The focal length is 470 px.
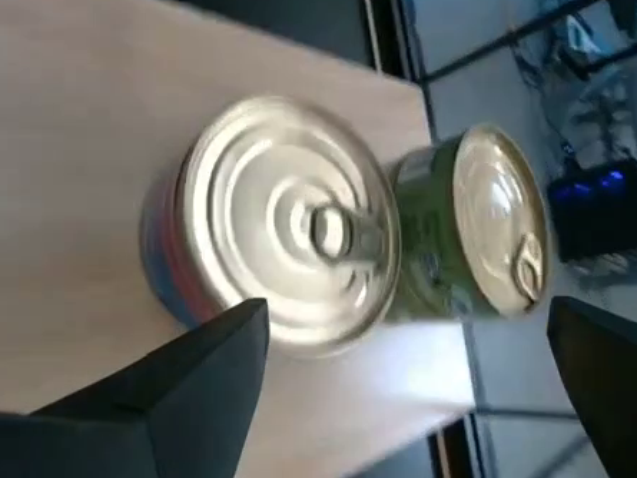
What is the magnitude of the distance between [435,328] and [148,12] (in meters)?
0.198

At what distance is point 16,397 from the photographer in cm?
13.2

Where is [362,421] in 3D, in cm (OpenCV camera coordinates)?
(2.0, 8.2, 20.7)

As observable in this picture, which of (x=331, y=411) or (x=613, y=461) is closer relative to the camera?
(x=613, y=461)

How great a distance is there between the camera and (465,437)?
278 millimetres

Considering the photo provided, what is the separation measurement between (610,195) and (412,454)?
99.63 inches

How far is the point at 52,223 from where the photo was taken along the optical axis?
14.4 centimetres

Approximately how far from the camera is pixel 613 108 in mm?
2596

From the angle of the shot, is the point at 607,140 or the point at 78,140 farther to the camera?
the point at 607,140

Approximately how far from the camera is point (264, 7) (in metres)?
0.276

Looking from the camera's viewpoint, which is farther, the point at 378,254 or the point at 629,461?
the point at 378,254

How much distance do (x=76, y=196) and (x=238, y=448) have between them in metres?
0.098

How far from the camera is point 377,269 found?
17.9cm

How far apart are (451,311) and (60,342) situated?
13.3 centimetres

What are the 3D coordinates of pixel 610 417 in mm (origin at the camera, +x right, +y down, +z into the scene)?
(53, 32, 78)

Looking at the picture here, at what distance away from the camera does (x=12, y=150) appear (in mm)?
141

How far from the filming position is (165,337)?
0.159m

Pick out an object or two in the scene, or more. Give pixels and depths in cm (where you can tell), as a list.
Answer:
- silver lid (287, 246)
- gold-lidded green tin (478, 229): 17.6 cm
